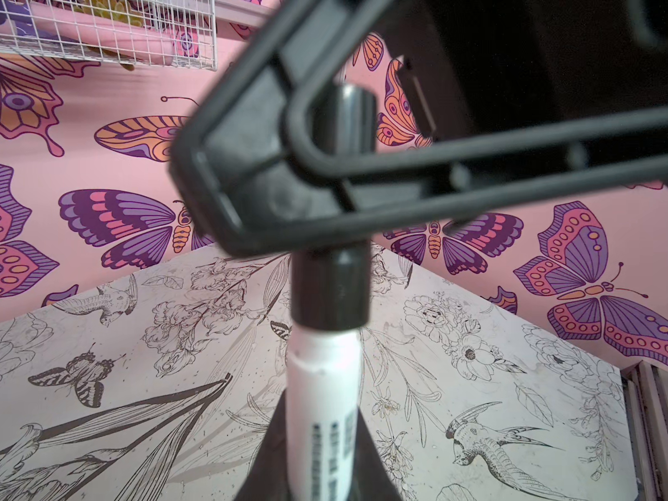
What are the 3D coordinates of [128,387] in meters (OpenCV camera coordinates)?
(-0.248, 0.154, 0.327)

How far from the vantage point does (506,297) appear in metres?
0.621

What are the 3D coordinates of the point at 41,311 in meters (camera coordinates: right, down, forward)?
(-0.427, 0.083, 0.385)

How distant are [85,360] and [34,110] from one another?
30.1 centimetres

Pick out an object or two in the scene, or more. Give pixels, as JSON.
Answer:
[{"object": "black cap", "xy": [330, 291]}, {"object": "white pen", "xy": [324, 372]}]

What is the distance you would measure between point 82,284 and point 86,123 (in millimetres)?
238

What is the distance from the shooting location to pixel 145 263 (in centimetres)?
50.8

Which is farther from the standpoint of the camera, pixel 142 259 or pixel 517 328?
pixel 517 328

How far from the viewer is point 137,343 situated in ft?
1.227

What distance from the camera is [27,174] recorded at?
0.338m

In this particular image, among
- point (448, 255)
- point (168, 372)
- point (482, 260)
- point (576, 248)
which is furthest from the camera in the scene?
point (448, 255)

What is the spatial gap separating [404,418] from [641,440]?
0.321 meters

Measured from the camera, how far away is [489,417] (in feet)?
1.269

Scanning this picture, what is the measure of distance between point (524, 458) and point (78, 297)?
647 millimetres

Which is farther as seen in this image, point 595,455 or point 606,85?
point 595,455

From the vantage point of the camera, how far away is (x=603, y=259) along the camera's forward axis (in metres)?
0.512

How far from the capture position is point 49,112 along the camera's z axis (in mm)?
334

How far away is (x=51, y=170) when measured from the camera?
0.356m
